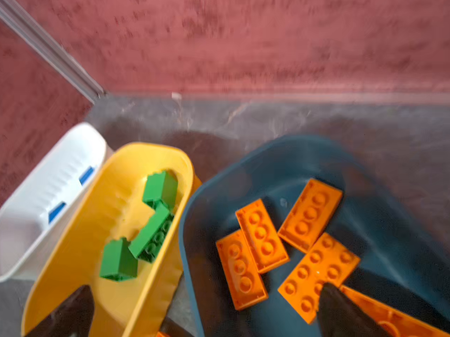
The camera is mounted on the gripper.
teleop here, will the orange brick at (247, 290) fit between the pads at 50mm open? yes
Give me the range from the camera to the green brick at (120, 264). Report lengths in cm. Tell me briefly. The range from the camera to the green brick at (120, 264) is 28.4cm.
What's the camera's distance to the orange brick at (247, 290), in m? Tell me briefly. In camera coordinates, the orange brick at (247, 290) has a depth of 0.222m.
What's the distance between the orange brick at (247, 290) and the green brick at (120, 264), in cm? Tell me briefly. The distance separating the orange brick at (247, 290) and the green brick at (120, 264) is roughly 15.3cm.
